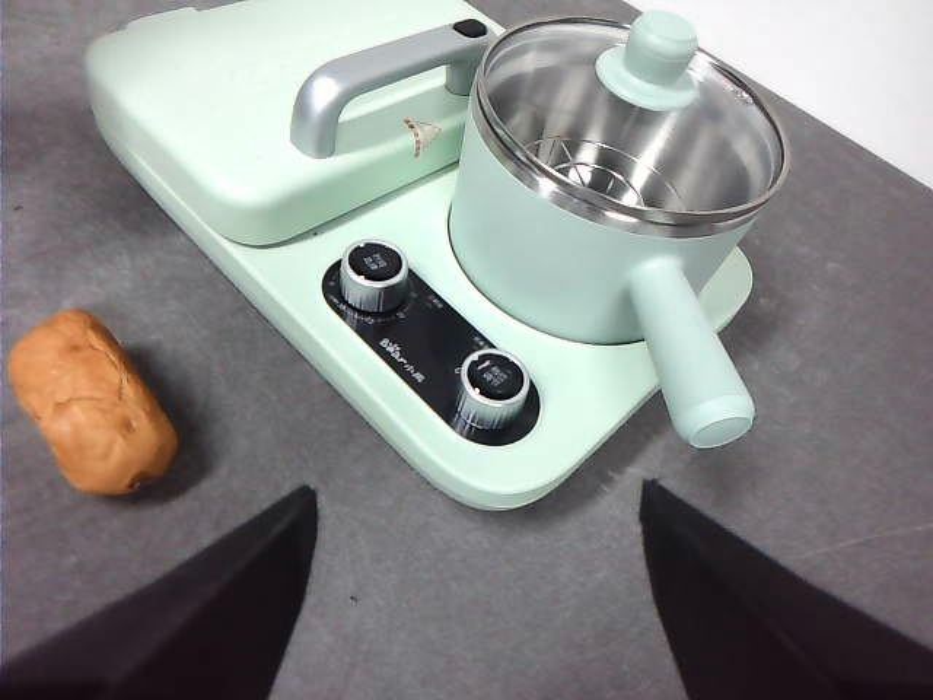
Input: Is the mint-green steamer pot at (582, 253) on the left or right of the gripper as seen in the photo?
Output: Right, judging by the image.
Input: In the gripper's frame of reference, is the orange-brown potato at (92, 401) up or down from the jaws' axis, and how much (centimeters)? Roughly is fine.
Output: Move 5 centimeters down.
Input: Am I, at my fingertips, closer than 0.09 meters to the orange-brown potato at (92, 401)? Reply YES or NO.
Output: NO.
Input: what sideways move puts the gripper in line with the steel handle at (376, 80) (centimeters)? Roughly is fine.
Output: Should be 5 centimeters left.
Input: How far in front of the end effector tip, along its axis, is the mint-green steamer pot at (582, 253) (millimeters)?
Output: Approx. 190 millimeters.
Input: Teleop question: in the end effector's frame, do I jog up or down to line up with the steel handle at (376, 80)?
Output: You'd move up.
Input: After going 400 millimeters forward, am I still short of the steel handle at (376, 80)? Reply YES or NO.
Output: NO.
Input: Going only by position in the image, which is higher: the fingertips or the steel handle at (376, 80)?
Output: The steel handle at (376, 80) is higher in the image.
